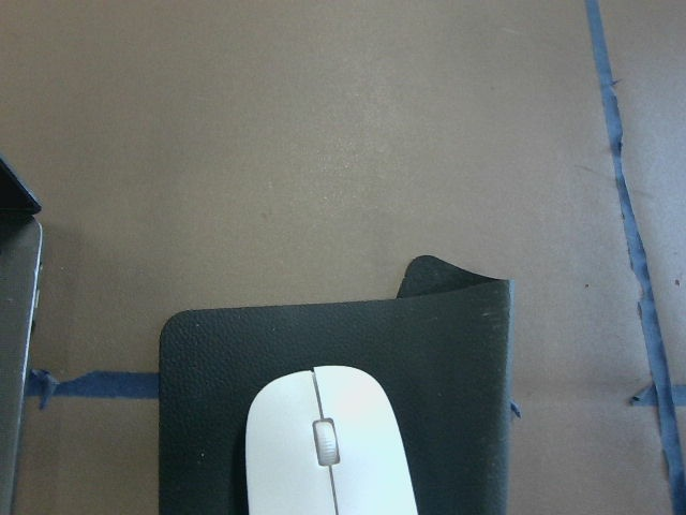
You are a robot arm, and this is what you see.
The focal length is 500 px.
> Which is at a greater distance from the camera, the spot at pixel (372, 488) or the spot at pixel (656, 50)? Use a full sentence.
Of the spot at pixel (372, 488) and the spot at pixel (656, 50), the one farther from the camera is the spot at pixel (656, 50).
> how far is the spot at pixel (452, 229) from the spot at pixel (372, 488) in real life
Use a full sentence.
Measured in 3D, the distance from the spot at pixel (372, 488) to the spot at pixel (452, 229) is 5.0 inches.
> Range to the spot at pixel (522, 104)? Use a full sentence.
In camera coordinates, the spot at pixel (522, 104) has a depth of 11.0 inches.
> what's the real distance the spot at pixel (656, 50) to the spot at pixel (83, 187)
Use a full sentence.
The spot at pixel (656, 50) and the spot at pixel (83, 187) are 13.6 inches apart.
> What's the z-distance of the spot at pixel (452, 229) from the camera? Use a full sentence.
The estimated depth of the spot at pixel (452, 229) from the camera is 9.6 inches.
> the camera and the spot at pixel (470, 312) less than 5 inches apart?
No.
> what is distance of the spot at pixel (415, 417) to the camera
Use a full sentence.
The spot at pixel (415, 417) has a depth from the camera of 8.0 inches.
